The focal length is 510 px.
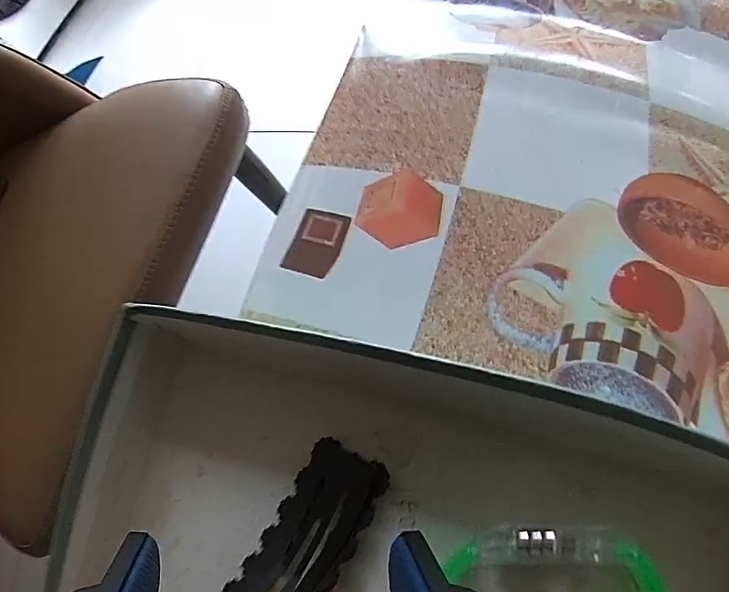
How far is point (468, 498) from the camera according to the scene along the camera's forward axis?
0.435 ft

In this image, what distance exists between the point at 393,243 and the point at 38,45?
6.890 ft

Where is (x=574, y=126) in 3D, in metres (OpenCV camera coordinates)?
(0.080, -0.067, 0.174)

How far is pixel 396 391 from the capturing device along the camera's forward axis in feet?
0.459

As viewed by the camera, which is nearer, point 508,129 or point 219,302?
point 508,129

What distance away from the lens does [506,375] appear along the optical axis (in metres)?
0.116

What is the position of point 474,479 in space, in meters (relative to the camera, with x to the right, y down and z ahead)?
(0.032, 0.050, 0.134)

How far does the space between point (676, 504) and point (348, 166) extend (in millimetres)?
161

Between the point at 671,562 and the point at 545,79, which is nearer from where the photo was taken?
the point at 671,562

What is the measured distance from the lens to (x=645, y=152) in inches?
6.40

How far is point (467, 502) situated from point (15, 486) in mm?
404

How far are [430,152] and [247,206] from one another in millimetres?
807

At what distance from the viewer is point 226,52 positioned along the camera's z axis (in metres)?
1.172

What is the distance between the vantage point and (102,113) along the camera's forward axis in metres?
0.475

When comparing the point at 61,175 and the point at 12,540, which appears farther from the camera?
the point at 61,175

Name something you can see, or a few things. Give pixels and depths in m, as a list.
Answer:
- black hair clip [293,580]: 0.123 m
- bench [571,129]: 0.173 m

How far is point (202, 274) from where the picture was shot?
3.028ft

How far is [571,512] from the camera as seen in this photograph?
4.87 inches
